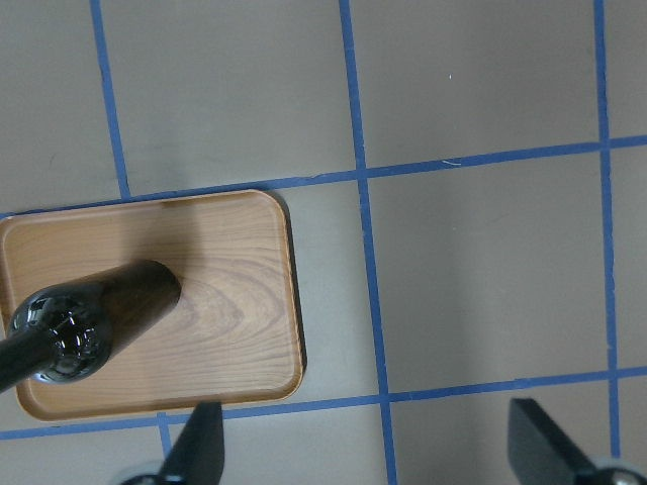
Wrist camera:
How far are the gripper fingertips from the tray at pixel [227, 346], in millimetres?
Roughly 360 mm.
